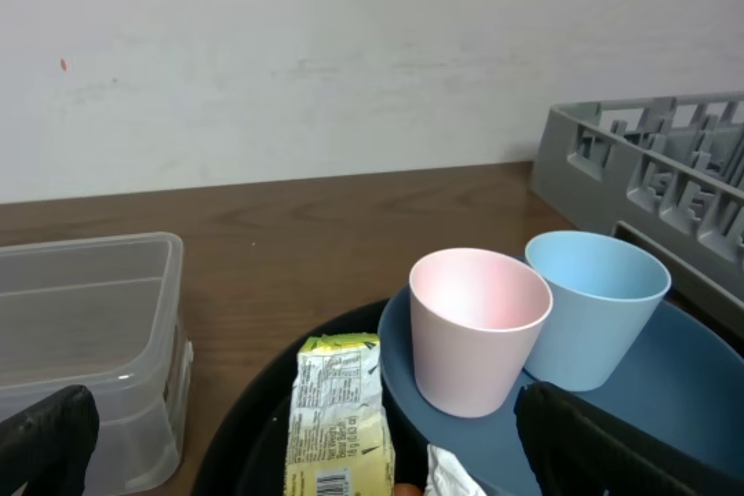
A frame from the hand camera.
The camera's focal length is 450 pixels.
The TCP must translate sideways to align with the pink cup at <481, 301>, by 11.0 centimeters to the right.
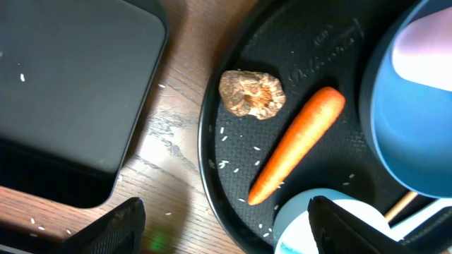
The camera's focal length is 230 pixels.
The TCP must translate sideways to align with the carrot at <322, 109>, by 8.4 centimeters to the right.
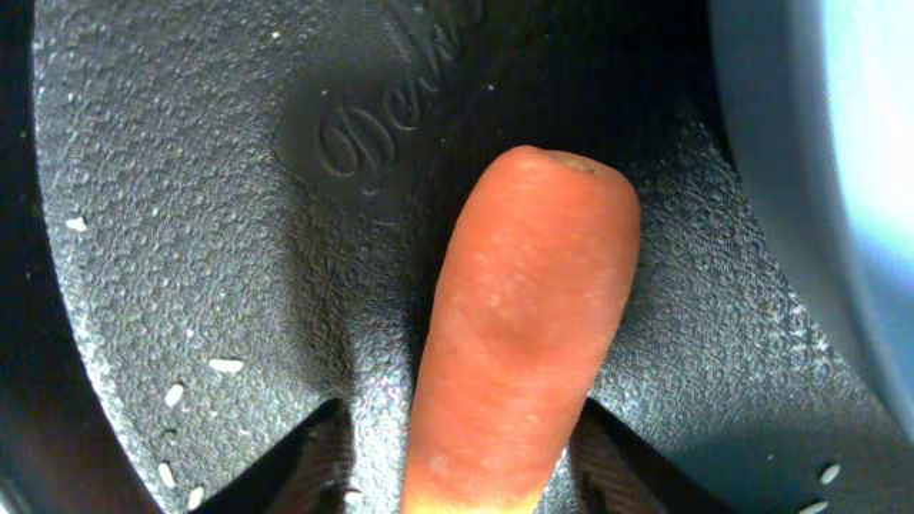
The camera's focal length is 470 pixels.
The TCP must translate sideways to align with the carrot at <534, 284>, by 1.1 centimeters to the right.
